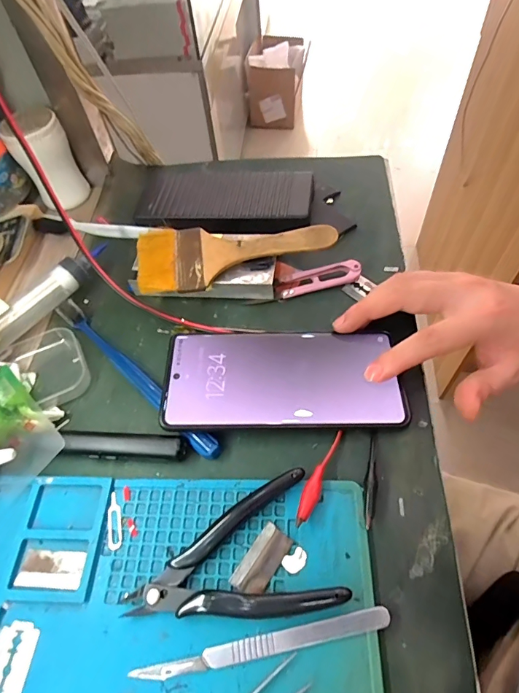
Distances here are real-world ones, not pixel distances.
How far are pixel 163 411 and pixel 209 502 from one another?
0.213ft

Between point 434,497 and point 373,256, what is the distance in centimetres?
20.3

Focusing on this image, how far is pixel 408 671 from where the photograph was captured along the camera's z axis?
204 mm

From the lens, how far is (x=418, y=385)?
289mm

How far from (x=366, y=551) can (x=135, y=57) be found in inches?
42.39

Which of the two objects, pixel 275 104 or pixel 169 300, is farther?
pixel 275 104

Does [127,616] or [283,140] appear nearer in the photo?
[127,616]

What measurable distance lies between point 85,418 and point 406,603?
238 millimetres

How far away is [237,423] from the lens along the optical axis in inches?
10.53

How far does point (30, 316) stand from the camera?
324mm

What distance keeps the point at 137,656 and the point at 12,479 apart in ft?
0.44

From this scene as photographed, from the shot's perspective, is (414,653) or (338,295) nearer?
(414,653)

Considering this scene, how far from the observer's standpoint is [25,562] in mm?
246

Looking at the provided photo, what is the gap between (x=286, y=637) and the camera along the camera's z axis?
0.698 feet

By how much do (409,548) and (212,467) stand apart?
5.04 inches

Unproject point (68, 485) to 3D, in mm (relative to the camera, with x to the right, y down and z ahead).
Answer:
(-126, 91, 269)

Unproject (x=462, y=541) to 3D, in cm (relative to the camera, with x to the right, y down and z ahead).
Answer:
(21.4, 20.6, 43.0)

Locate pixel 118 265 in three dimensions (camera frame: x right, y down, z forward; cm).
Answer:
(-13.6, -7.8, 39.4)

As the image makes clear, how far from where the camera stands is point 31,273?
38.6 centimetres

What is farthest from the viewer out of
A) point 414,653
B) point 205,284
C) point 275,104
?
point 275,104

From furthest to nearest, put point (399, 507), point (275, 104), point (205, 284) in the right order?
point (275, 104)
point (205, 284)
point (399, 507)

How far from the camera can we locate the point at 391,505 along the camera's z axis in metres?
0.25

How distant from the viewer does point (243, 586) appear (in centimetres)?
22.9
